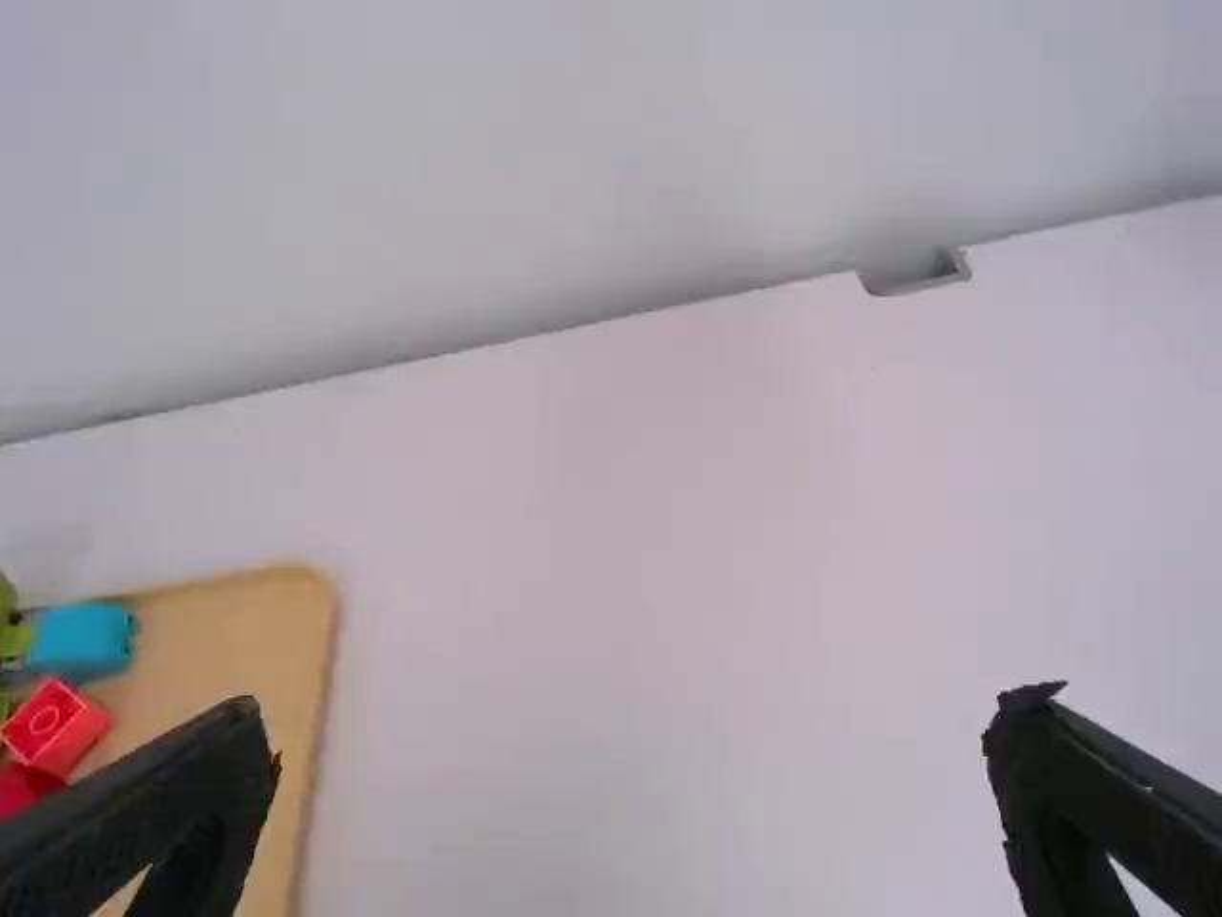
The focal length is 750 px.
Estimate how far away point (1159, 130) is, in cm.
45.9
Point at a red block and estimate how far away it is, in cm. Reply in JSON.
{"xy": [58, 725], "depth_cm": 35.0}
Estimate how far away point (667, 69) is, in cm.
39.9
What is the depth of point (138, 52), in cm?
36.5
